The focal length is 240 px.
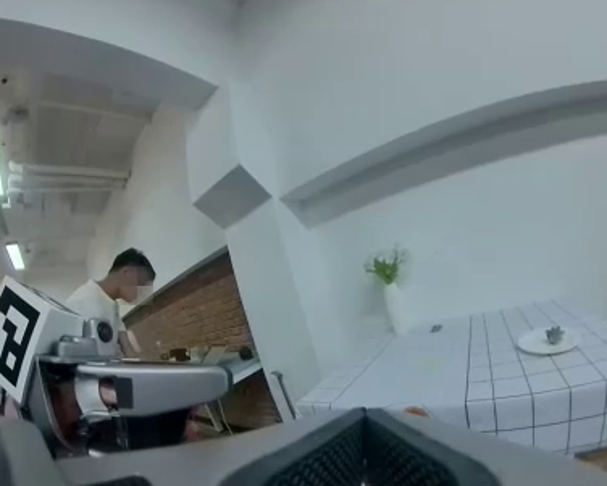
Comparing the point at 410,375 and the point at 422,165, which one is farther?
the point at 422,165

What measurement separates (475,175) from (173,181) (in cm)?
195.6

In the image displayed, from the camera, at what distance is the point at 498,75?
0.60 m

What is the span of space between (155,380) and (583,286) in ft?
3.79

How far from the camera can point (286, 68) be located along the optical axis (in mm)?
1160

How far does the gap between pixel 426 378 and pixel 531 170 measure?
844mm

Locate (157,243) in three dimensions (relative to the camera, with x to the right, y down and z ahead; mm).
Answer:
(-1243, -30, 2047)

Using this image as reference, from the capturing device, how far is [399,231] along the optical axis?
96.4 centimetres

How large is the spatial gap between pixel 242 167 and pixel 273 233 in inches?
12.24

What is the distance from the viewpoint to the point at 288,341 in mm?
1090

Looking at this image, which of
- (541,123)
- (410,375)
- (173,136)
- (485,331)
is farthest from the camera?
(173,136)

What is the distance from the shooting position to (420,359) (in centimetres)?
56.1

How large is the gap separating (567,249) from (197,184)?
163.9cm

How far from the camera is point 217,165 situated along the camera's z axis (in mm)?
1148

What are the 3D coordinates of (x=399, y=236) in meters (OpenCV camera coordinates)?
(0.394, -0.035, 0.963)

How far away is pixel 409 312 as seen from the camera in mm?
928

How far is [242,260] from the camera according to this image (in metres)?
1.27

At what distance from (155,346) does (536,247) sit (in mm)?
3476

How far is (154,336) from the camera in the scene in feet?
8.60

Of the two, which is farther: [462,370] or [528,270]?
[528,270]

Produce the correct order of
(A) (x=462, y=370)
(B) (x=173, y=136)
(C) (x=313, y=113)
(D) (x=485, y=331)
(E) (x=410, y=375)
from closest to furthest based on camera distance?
(A) (x=462, y=370) → (E) (x=410, y=375) → (D) (x=485, y=331) → (C) (x=313, y=113) → (B) (x=173, y=136)

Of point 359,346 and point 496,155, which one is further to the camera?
point 359,346

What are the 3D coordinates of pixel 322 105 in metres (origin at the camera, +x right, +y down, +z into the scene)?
(0.057, -0.594, 1.022)
